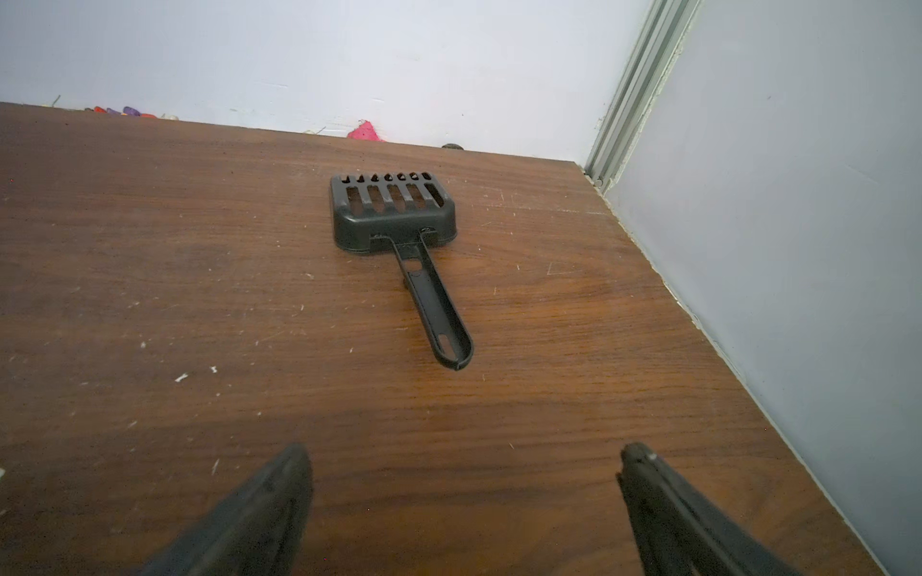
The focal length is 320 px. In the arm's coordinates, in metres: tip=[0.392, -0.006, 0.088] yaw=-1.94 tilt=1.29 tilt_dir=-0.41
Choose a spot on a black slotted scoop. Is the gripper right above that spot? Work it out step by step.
Black slotted scoop: at (392, 210)
Where the gripper would land: (437, 531)
Error right in the image ≈ -0.052 m
Error up in the image ≈ 0.179 m
Image right, in the arm's axes = (cos(yaw), sin(yaw)) = (cos(-1.94), sin(-1.94)) = (-0.361, -0.933)
Image up, in the arm's axes = (-sin(yaw), cos(yaw)) = (0.933, -0.361)
Move = error right × image right + error up × image up = -0.052 × (-0.361, -0.933) + 0.179 × (0.933, -0.361) = (0.186, -0.016) m
Target = tip + move = (0.392, -0.006) + (0.186, -0.016) = (0.578, -0.022) m
Length of the move = √(0.186² + (-0.016)²) = 0.187 m
Lined up (within 0.02 m)? 0.187 ≥ 0.02, so no
